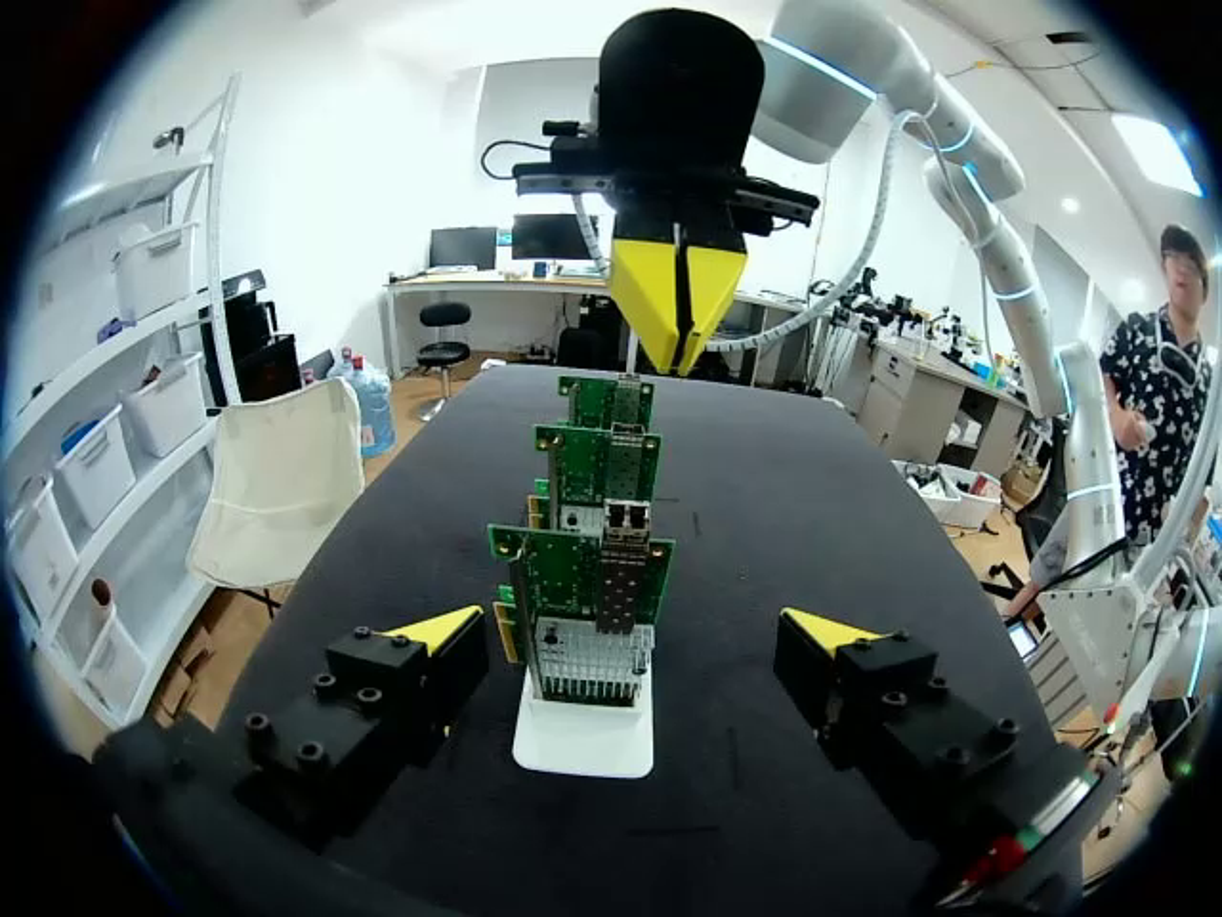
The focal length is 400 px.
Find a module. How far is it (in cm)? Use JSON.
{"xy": [579, 606], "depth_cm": 15.4}
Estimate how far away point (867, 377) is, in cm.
196.5
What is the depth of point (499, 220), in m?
2.547
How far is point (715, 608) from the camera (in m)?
0.295
